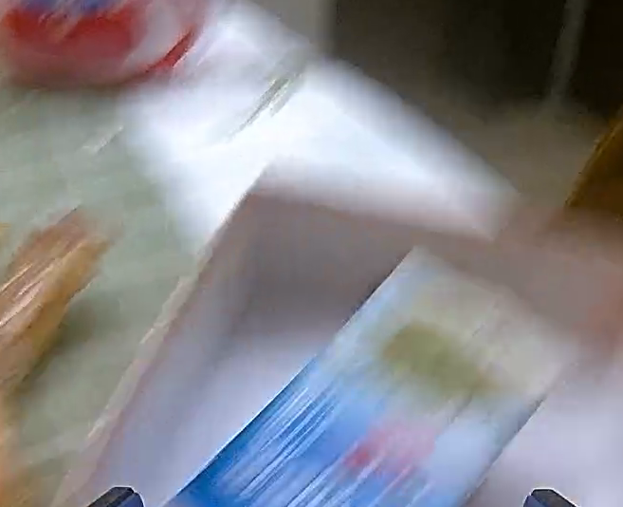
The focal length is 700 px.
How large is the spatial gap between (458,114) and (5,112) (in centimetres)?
198.6

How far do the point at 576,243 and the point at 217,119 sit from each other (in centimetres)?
29.9

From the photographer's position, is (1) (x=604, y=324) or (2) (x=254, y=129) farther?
(2) (x=254, y=129)

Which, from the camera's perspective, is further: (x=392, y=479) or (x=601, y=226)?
(x=601, y=226)

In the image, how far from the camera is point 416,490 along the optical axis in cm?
23.7

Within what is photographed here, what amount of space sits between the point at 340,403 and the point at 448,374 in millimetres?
42

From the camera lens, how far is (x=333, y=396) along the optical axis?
267 millimetres

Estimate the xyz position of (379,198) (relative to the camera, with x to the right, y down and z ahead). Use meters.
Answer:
(0.031, -0.025, 0.324)

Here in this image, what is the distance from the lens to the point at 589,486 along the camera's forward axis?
0.889 feet

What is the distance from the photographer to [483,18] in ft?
7.345

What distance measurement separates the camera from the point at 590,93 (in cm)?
225.9

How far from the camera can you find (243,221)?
1.025 ft

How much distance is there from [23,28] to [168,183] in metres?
0.221

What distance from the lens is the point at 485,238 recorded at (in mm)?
316

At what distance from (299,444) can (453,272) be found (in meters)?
0.118

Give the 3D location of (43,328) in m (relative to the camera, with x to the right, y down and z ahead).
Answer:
(-0.125, 0.033, 0.313)

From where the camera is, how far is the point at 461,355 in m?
0.269

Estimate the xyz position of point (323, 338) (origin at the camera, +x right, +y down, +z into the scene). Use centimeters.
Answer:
(0.6, 4.0, 33.5)

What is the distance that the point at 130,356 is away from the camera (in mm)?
325

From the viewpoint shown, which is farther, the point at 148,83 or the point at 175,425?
the point at 148,83

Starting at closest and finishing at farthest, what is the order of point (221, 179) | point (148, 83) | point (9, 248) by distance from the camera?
point (9, 248) < point (221, 179) < point (148, 83)

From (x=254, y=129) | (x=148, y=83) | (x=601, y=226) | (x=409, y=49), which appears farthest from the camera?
(x=409, y=49)

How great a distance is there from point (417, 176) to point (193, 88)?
212 mm
